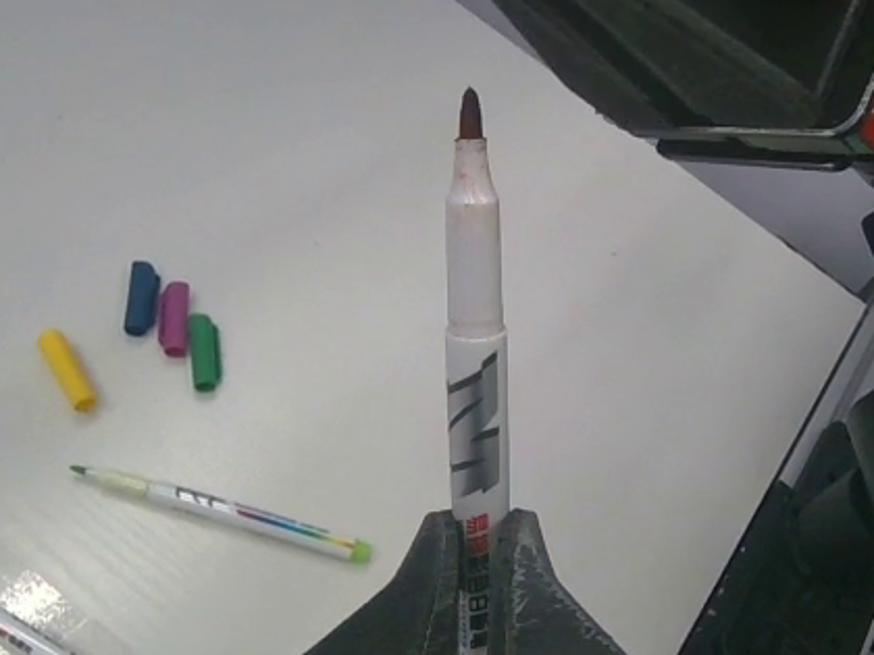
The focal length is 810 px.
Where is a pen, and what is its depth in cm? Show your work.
Pixel: (171, 495)
Edges: (72, 465), (369, 554)
Size in the image = √((369 - 72)² + (554 - 465)²) = 310 px
Real size ≈ 13.5 cm
Depth = focal length · real size / size in the image = 810 · 13.5 / 310 = 35.3 cm
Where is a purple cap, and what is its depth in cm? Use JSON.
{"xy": [175, 298], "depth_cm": 41.2}
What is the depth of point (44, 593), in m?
0.323
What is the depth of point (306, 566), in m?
0.366
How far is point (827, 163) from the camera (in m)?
0.147
